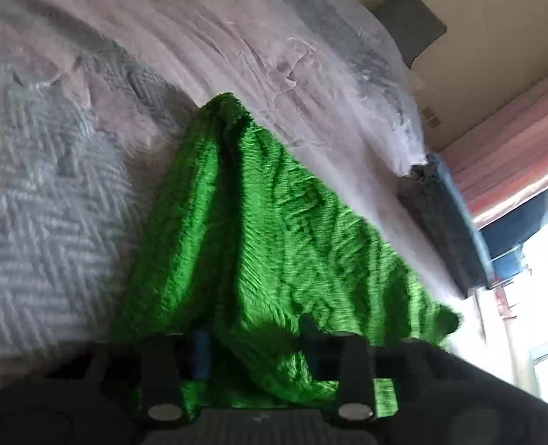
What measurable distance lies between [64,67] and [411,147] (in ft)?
3.77

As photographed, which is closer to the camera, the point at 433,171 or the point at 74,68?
the point at 74,68

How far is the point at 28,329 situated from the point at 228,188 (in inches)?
5.49

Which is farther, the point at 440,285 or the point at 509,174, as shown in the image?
the point at 509,174

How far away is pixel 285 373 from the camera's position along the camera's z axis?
0.432 feet

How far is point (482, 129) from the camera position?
182.5cm

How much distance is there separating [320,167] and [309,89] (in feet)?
0.81

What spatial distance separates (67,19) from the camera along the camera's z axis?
0.20m

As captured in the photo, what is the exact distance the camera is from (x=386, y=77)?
1340 millimetres

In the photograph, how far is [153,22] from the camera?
0.30m

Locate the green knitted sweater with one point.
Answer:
(266, 242)

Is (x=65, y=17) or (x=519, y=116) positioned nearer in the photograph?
(x=65, y=17)

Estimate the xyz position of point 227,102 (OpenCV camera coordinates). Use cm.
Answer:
(-3.4, -9.1, 23.3)

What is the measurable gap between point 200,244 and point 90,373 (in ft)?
0.32

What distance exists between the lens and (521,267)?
159.0cm

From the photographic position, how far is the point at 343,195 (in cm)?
43.1

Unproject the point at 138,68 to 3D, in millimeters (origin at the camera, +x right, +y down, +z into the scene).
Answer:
(-105, -123, 222)

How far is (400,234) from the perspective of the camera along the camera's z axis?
0.54m
